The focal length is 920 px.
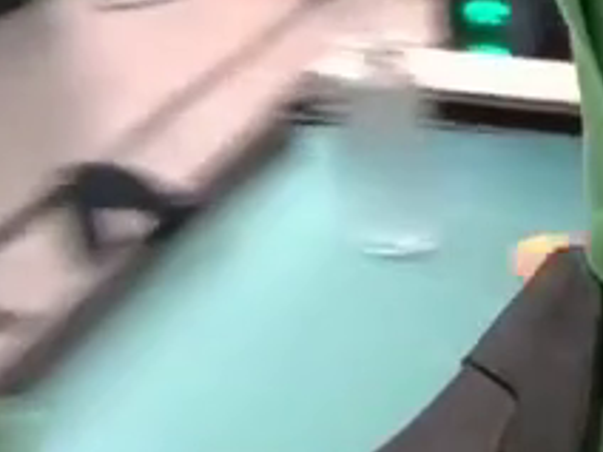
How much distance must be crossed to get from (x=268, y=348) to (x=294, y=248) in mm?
89

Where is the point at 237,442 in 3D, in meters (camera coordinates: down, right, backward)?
(0.100, -0.027, -0.463)

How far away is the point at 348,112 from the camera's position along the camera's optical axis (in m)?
0.534

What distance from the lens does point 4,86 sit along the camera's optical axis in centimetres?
313.9

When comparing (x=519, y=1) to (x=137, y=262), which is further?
(x=519, y=1)

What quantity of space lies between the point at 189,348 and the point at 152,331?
28 millimetres

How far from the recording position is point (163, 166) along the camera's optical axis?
2563 mm

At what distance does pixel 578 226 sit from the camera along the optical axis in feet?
1.823

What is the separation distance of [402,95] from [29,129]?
8.118 ft

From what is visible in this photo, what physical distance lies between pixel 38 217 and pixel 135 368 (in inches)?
78.28

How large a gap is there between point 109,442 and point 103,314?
0.099 m

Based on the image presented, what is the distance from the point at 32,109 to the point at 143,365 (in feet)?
8.449

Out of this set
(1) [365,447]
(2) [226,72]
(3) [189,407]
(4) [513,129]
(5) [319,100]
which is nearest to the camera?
(1) [365,447]

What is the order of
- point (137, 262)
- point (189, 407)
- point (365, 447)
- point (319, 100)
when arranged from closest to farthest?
point (365, 447) → point (189, 407) → point (137, 262) → point (319, 100)

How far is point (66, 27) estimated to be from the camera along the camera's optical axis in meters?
3.553

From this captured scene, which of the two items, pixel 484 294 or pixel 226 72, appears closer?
pixel 484 294

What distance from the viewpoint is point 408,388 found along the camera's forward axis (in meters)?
0.471

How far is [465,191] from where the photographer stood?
0.611 metres

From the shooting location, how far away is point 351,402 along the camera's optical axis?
1.547 feet

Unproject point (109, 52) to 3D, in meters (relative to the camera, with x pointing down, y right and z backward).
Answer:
(-0.591, -0.624, -3.299)

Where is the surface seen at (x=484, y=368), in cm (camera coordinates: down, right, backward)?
(1.1, 1.5, -7.3)

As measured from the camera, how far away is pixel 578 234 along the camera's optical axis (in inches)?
21.13

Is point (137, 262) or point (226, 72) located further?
point (226, 72)
